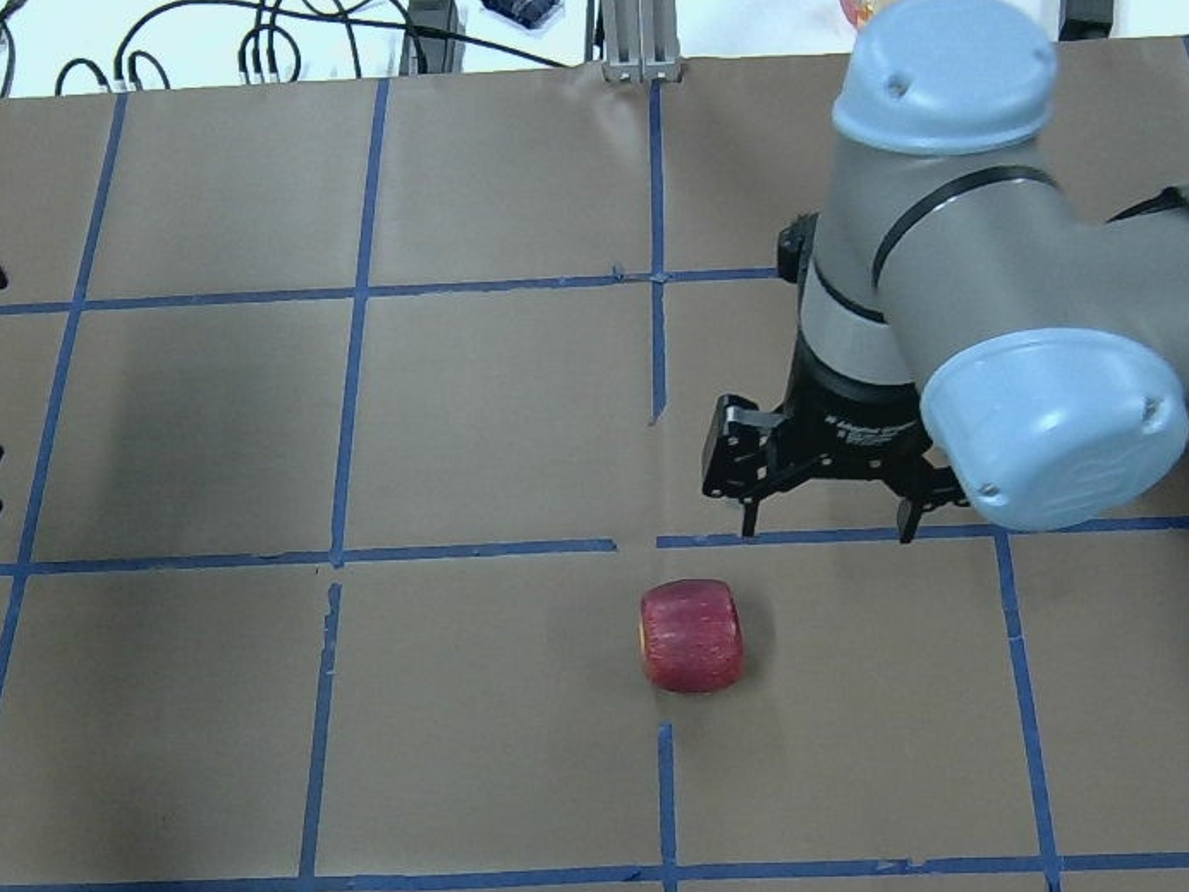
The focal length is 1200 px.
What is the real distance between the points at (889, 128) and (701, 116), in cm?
66.2
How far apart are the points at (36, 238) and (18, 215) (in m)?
0.032
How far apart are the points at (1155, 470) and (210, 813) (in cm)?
65.5
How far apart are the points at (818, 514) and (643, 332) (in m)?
0.210
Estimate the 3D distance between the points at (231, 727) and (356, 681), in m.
0.092
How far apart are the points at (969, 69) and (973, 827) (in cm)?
51.3
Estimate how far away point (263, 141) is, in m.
1.068
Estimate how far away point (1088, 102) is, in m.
1.035
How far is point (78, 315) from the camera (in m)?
0.998
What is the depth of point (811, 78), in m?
1.057
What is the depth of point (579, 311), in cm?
97.3
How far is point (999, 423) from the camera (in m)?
0.389
